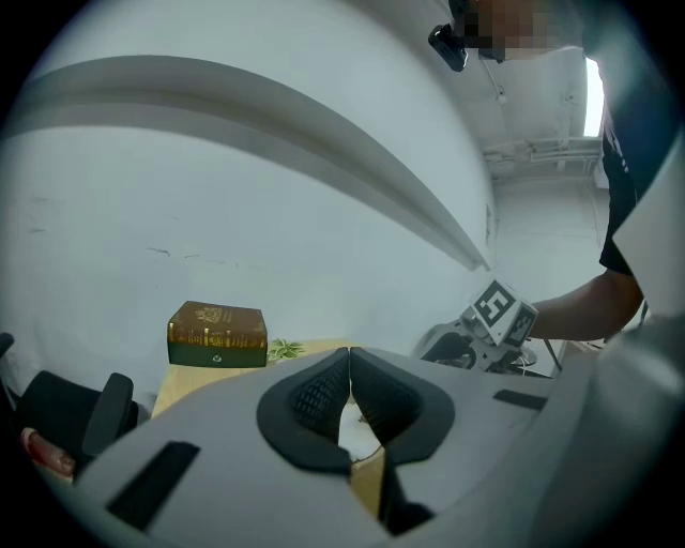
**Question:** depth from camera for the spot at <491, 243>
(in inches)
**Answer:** That's 75.3 inches.

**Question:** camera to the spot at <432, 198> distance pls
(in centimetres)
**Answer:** It's 73.6 centimetres away.

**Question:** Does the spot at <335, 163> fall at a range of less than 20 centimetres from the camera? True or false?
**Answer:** false

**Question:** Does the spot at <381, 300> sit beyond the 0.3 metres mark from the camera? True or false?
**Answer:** true

